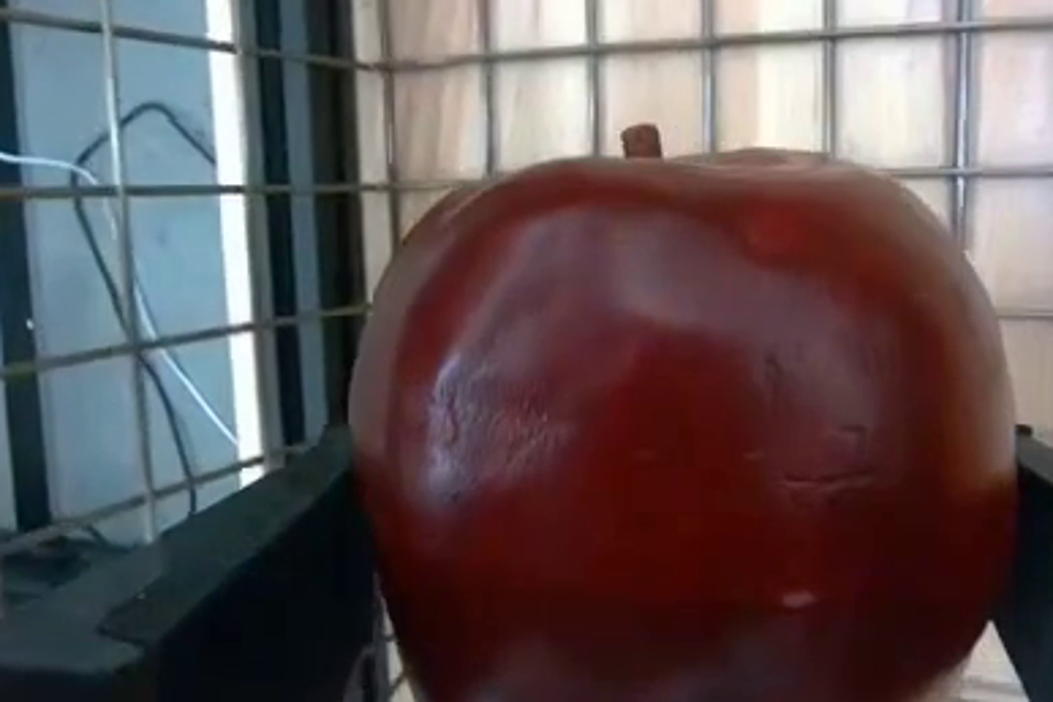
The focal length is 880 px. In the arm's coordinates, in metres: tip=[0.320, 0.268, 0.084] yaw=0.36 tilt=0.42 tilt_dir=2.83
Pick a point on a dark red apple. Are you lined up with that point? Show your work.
Dark red apple: at (689, 469)
Where the gripper would land: (680, 466)
Error right in the picture ≈ 0.009 m
Error up in the picture ≈ 0.009 m
Picture right, in the arm's axes = (cos(yaw), sin(yaw)) = (cos(0.36), sin(0.36)) = (0.936, 0.352)
Picture up, in the arm's axes = (-sin(yaw), cos(yaw)) = (-0.352, 0.936)
Move = error right * picture right + error up * picture up = 0.009 * (0.936, 0.352) + 0.009 * (-0.352, 0.936) = (0.005, 0.012) m
Target = tip + move = (0.320, 0.268) + (0.005, 0.012) = (0.325, 0.280) m
Length of the move = sqrt(0.005^2 + 0.012^2) = 0.013 m
Lined up (within 0.02 m)? 0.013 < 0.02, so yes
